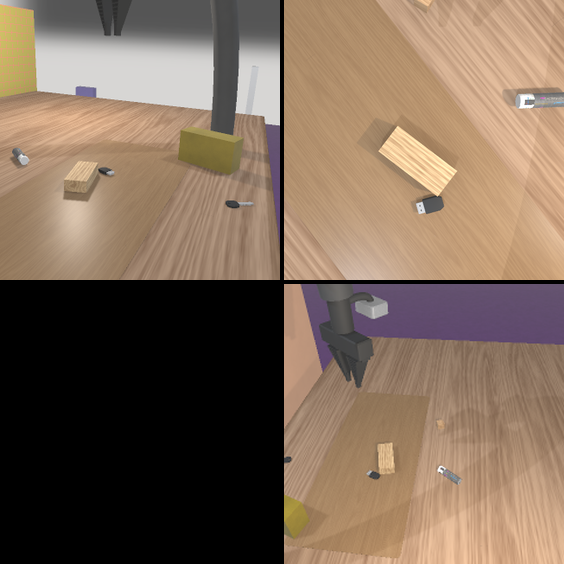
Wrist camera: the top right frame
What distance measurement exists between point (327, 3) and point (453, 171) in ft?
0.90

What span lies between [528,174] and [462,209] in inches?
3.78

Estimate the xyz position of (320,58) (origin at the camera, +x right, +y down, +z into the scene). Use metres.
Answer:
(-0.135, -0.107, 0.385)

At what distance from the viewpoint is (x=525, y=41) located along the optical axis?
40.4 centimetres

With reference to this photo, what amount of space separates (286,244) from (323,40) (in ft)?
0.90

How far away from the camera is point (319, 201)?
38.2 cm

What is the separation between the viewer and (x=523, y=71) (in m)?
0.40

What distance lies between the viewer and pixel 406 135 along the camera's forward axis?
370mm

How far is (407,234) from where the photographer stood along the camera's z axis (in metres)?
0.39

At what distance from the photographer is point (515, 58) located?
0.40 metres

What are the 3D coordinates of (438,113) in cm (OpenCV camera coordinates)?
(1.8, -3.4, 39.4)

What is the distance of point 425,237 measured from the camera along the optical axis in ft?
1.28

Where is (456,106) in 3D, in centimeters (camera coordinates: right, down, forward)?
(4.2, -4.4, 39.6)

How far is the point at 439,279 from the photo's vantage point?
39.1 centimetres

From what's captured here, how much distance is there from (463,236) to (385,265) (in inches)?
4.25

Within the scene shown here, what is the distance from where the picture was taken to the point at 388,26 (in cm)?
39.1

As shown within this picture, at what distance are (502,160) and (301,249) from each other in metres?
0.29
